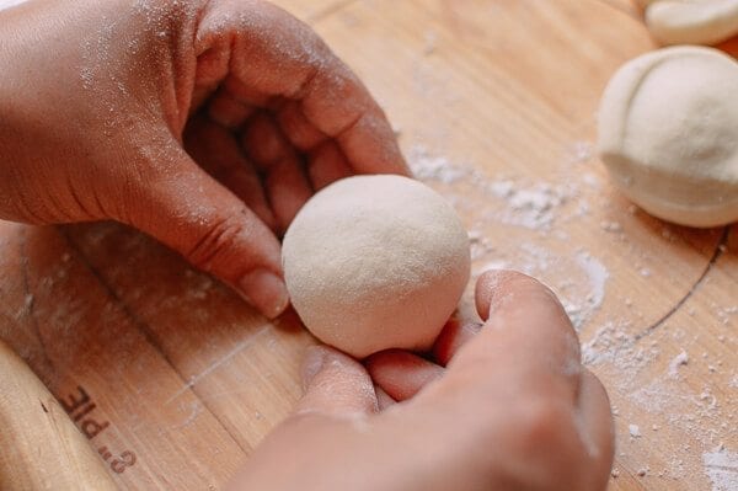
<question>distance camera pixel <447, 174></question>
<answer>41.1 cm</answer>
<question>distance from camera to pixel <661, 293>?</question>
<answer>38.2 cm</answer>
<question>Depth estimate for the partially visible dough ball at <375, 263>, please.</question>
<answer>34.6 cm</answer>
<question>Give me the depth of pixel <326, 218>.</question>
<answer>35.9 cm</answer>
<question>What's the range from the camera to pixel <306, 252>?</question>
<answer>35.7 cm</answer>
